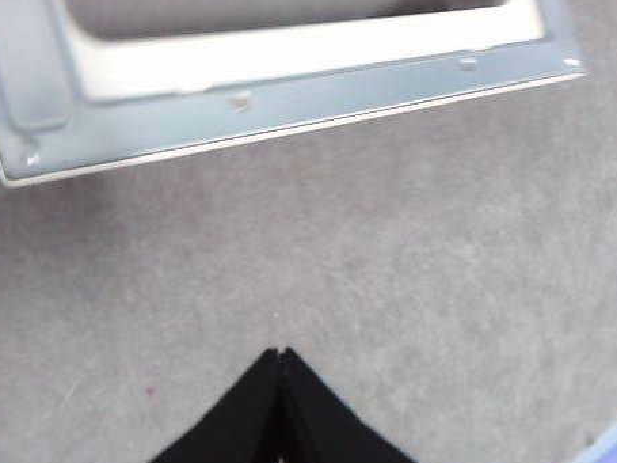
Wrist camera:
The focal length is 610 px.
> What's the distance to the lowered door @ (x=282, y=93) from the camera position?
23.6 centimetres
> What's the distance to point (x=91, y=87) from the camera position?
19.8 centimetres
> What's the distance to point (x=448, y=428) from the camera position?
32.5 centimetres
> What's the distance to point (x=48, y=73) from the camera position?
19.1 centimetres
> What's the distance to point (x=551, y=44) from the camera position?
32.5 centimetres
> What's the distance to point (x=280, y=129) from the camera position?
23.2 centimetres
